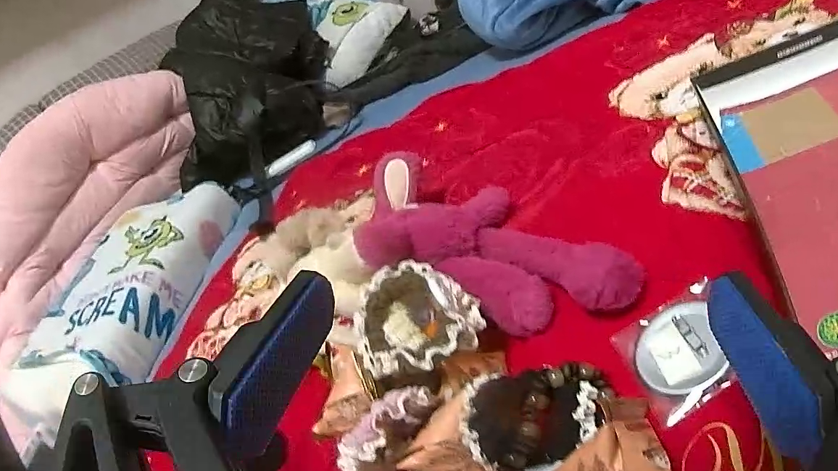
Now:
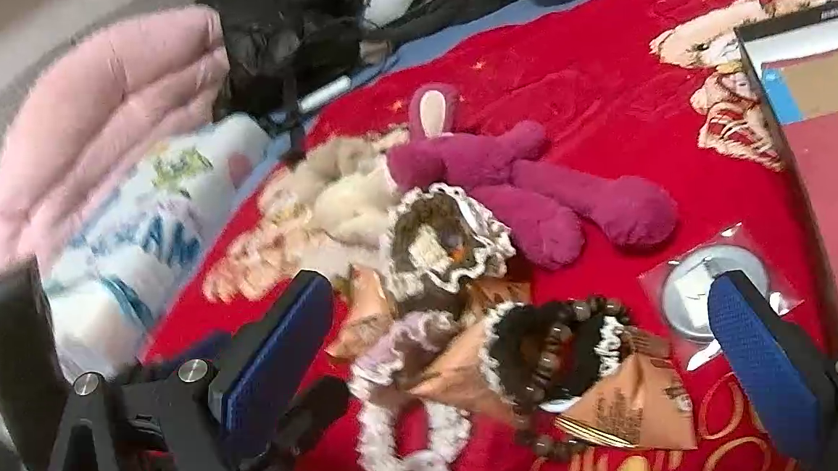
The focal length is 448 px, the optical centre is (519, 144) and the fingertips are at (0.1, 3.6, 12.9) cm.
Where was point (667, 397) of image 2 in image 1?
[645, 457]
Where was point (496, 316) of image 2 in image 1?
[473, 390]
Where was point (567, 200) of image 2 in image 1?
[534, 267]
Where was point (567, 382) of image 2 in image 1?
[548, 448]
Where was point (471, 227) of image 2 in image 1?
[441, 304]
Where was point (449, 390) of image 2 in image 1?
[434, 463]
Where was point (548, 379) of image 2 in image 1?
[529, 446]
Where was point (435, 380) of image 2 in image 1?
[419, 454]
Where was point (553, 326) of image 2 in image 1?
[529, 395]
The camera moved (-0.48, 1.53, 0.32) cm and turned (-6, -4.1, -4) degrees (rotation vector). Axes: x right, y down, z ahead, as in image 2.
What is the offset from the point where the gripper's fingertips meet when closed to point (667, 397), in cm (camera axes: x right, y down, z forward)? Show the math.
Same point in image 1: (645, 457)
Lens distortion: too large to triangulate
Depth by eye ≈ 14.3 cm
Right of the camera ≈ 5.6 cm
Down from the camera ≈ 9.6 cm
From the fingertips = (right, down, depth) - fingertips = (5.6, 9.6, 14.3) - (0.1, 3.6, 12.9) = (5.5, 6.0, 1.4) cm
If I closed now, would that point be between the fingertips? no
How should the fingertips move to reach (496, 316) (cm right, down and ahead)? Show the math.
Same point in image 1: (473, 390)
Lens distortion: too large to triangulate
Depth by eye ≈ 20.2 cm
Right of the camera ≈ -1.1 cm
Down from the camera ≈ 8.2 cm
From the fingertips = (right, down, depth) - fingertips = (-1.1, 8.2, 20.2) - (0.1, 3.6, 12.9) = (-1.2, 4.6, 7.3) cm
If I closed now, would that point be between the fingertips? no
